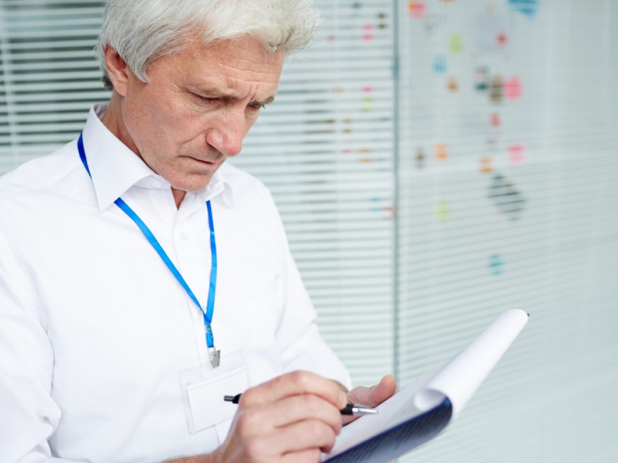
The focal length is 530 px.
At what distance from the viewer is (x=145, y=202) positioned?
1.10m

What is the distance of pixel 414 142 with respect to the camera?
217cm

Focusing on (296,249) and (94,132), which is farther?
(296,249)

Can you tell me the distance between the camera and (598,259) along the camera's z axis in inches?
107

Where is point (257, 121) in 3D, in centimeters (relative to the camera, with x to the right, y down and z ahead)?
(-20, -43, 203)

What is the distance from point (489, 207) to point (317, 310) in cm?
90

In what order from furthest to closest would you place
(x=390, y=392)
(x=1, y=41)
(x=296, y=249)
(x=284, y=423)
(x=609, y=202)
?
(x=609, y=202), (x=296, y=249), (x=1, y=41), (x=390, y=392), (x=284, y=423)

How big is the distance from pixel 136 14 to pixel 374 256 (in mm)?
1512

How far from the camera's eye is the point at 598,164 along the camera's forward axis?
101 inches

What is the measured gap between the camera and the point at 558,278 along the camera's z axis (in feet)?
8.54

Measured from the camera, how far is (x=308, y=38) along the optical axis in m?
1.03

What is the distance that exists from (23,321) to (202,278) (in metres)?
0.35

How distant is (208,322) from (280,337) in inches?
12.8

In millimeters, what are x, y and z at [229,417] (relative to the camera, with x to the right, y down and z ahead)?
(-168, 393, 1106)

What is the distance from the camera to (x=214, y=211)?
125 cm

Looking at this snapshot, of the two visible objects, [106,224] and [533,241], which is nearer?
[106,224]

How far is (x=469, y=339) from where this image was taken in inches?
94.4

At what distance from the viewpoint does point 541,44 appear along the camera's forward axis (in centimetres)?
230

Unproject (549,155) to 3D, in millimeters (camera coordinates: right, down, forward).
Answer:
(1106, -348, 2444)

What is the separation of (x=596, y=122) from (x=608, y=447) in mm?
1721

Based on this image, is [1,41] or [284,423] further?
[1,41]

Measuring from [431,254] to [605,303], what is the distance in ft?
3.79

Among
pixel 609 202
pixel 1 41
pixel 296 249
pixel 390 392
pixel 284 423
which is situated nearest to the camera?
pixel 284 423
